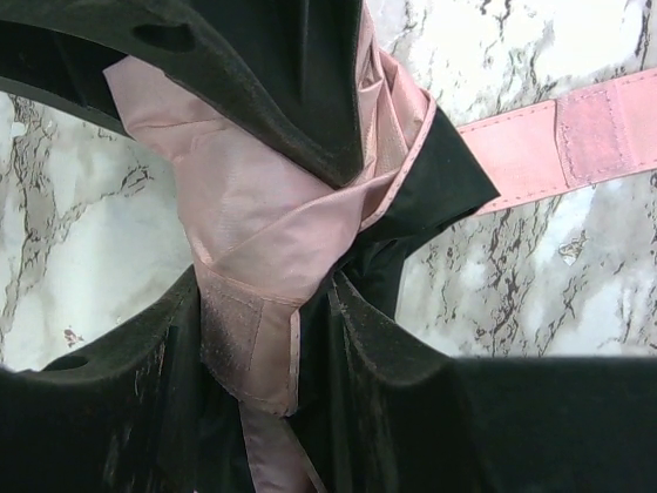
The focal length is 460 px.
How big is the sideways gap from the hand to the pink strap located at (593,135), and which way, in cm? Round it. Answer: Right by 10 cm
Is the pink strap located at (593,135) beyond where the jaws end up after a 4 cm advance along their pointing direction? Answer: No
